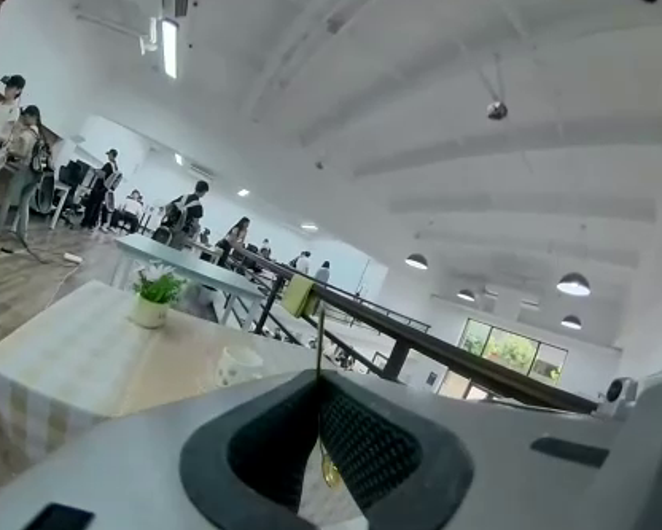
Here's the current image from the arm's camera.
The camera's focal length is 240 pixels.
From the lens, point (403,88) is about 6 ft away.
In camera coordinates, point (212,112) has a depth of 9 ft.
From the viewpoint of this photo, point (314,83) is 7 ft away.
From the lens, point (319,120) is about 9 ft away.
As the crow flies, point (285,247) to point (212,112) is 8 ft.
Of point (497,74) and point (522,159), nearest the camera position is point (497,74).
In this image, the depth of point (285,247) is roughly 14 ft.
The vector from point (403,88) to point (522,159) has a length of 5 ft.
